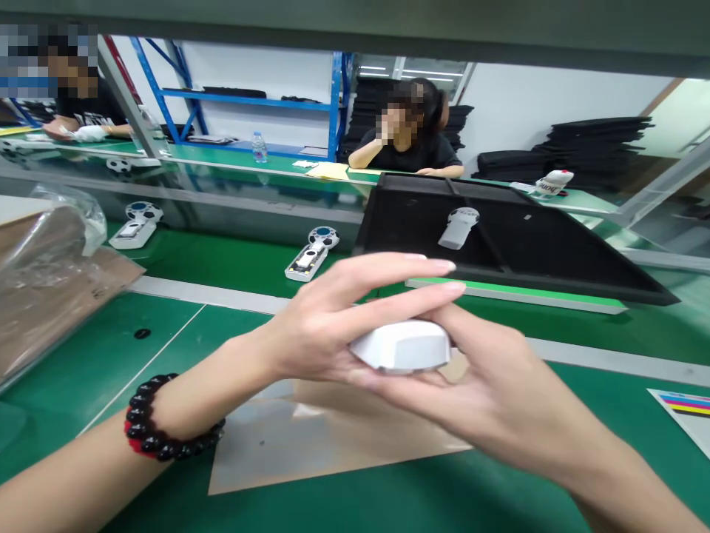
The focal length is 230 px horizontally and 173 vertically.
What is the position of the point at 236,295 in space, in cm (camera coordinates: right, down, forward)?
(-19.9, 6.6, 37.4)

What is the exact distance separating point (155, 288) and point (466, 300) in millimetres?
520

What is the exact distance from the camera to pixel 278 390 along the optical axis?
237mm

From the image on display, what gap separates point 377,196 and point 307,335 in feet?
2.12

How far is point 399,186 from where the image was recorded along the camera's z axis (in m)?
0.82

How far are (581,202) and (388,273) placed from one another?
1.39 metres

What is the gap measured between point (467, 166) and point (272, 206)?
3027 millimetres

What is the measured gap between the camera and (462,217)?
0.53 metres

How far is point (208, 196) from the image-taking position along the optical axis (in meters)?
0.66

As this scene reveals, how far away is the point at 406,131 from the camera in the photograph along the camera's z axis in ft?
3.35

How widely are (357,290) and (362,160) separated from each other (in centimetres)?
124.7

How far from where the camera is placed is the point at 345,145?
103.59 inches

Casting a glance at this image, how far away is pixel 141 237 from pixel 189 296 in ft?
0.82

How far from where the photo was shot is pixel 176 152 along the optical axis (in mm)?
3179

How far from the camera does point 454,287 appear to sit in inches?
4.63

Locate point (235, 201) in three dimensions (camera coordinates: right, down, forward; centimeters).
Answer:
(-36.8, -26.3, 68.1)

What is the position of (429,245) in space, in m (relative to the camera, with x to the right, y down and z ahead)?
(0.156, -0.058, 0.492)

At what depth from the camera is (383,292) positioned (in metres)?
0.41
